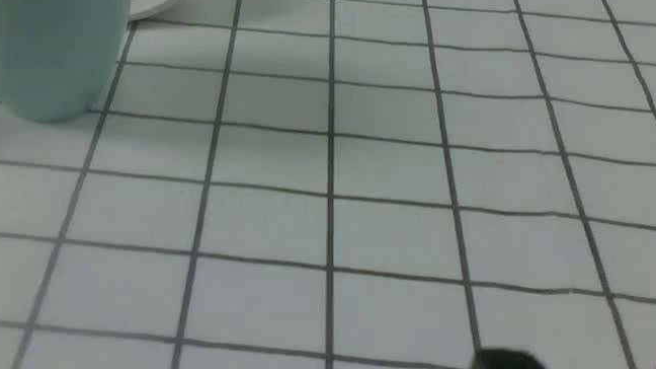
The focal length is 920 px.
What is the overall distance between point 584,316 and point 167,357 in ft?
0.469

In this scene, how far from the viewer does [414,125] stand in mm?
400

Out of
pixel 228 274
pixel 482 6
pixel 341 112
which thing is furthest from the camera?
pixel 482 6

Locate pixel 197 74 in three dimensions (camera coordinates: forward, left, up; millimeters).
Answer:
(413, 59, 50)

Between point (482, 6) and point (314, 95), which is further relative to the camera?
point (482, 6)

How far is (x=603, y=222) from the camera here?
364mm

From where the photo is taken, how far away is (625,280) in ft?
1.114

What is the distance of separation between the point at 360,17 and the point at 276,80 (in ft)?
0.251

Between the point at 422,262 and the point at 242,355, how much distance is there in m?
0.079

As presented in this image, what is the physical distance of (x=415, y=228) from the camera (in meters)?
0.348

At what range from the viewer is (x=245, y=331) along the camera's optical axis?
29.9 cm

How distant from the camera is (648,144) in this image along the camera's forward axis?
16.04 inches

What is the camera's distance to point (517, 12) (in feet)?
1.606

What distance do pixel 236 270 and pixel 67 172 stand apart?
8.2 centimetres

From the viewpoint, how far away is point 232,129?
38.4 centimetres

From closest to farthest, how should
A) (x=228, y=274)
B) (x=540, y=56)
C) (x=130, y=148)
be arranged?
1. (x=228, y=274)
2. (x=130, y=148)
3. (x=540, y=56)

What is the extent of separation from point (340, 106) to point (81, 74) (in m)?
0.114

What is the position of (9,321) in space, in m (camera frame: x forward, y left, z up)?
(0.291, 0.103, -0.044)

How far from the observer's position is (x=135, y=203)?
34.2cm

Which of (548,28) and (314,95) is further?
(548,28)

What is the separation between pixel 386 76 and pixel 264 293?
15.1 centimetres

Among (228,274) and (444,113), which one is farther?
(444,113)

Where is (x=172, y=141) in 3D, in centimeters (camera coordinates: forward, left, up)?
(37.3, 6.4, 1.8)
